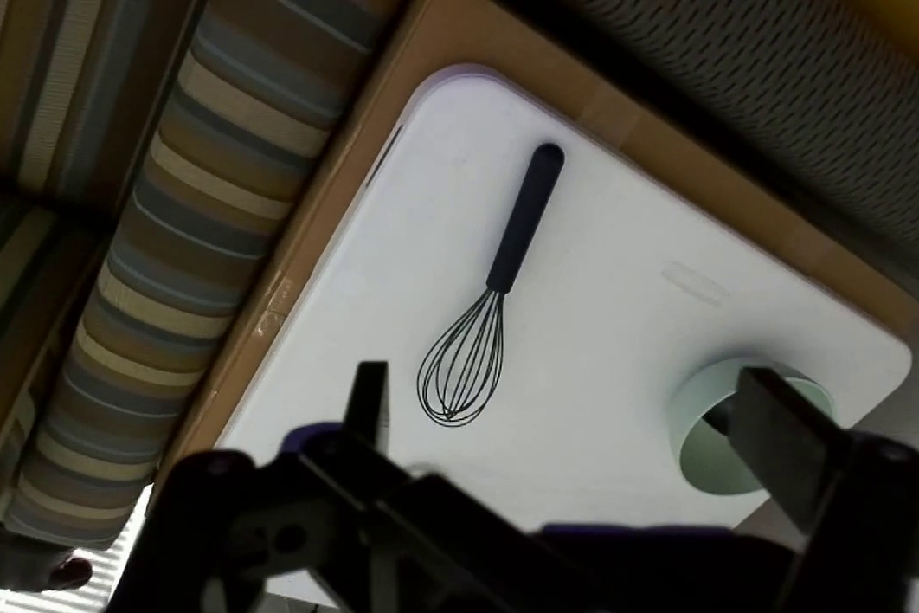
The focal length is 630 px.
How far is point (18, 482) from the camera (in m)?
0.672
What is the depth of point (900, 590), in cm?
7.6
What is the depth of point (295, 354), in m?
0.568
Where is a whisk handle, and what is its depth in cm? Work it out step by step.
Pixel: (546, 163)
Edges: (495, 291), (553, 145)
Size in pixels = √((553 - 495)² + (291 - 145)²) = 157 px
True size ≈ 12.8 cm
Depth = focal length · true size / size in pixels = 630 · 12.8 / 157 = 51.4 cm
